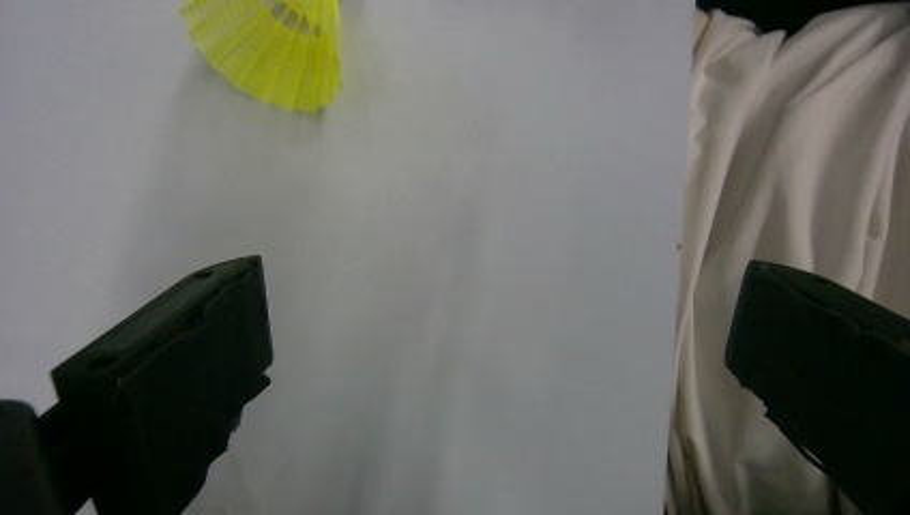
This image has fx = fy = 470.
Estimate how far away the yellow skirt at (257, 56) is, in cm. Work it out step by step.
Physical span ≈ 5.7 cm
Opposite edges: (204, 56), (340, 56)
Apparent span = 340 - 204 = 136 px
Depth = focal length × physical span / apparent span = 470 × 5.7 / 136 = 19.7 cm
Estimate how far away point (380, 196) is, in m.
0.22
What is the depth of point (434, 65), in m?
0.23
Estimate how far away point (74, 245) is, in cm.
19.5
